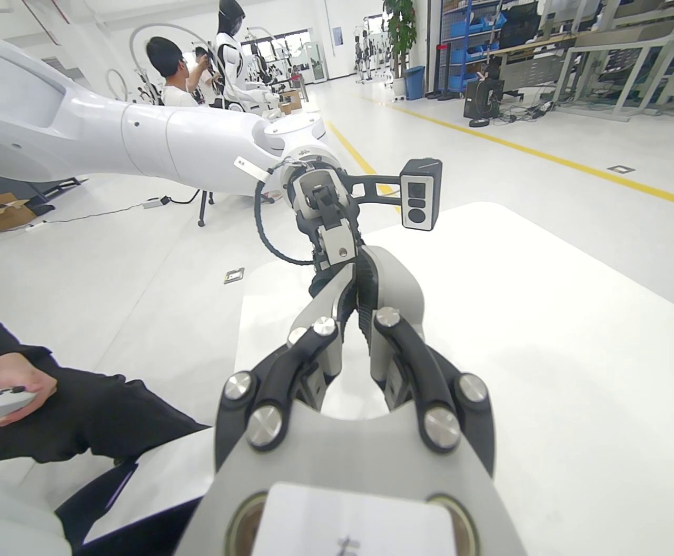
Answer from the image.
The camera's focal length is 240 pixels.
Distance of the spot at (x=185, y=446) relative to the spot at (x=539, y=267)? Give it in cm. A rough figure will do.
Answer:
87
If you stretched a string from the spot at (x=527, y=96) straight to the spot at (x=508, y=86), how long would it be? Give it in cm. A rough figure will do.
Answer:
69
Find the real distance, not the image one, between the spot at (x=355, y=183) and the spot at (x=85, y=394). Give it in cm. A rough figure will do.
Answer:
72
